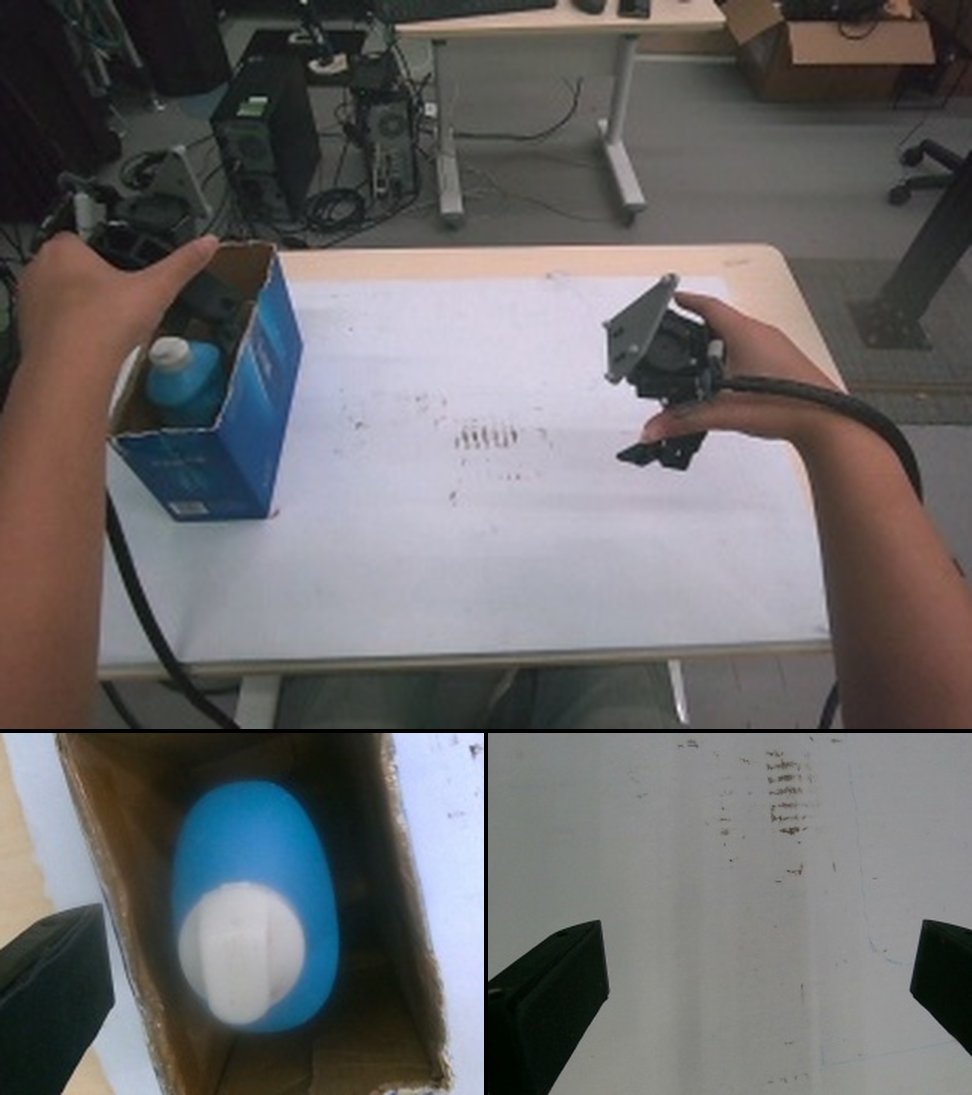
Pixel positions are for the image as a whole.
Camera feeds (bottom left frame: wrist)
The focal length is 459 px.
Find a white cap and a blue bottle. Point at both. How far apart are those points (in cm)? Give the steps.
White cap: at (240, 950), depth: about 10.7 cm
Blue bottle: at (257, 892), depth: about 11.7 cm
Offset in the image plane: about 1.4 cm
Depth offset = 11.7 - 10.7 = 1.0 cm
Distance = sqrt(offset in the image plane^2 + depth offset^2) = sqrt(1.4^2 + 1.0^2) = 1.7 cm
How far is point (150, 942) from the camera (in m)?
0.161
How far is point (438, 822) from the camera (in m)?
0.293
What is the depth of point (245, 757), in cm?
29.5
